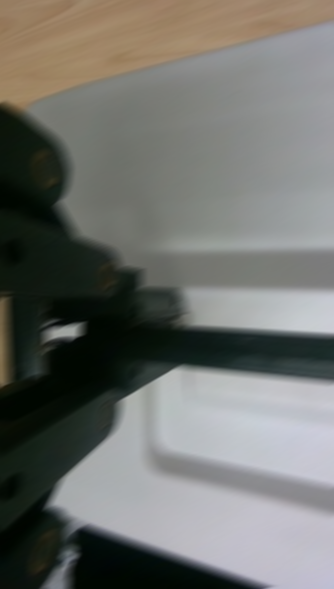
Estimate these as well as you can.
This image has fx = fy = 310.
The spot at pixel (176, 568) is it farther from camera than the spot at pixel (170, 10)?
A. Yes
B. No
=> A
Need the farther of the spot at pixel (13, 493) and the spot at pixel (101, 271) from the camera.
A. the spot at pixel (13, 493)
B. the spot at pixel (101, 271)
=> B
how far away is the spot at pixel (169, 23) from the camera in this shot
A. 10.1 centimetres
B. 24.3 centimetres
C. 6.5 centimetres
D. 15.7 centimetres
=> B
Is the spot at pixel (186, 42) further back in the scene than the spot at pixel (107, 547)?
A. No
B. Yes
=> A
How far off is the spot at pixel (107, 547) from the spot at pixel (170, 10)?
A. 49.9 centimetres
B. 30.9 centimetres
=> A
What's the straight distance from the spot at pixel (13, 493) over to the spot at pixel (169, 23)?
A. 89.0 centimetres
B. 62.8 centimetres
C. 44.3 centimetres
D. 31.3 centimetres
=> D
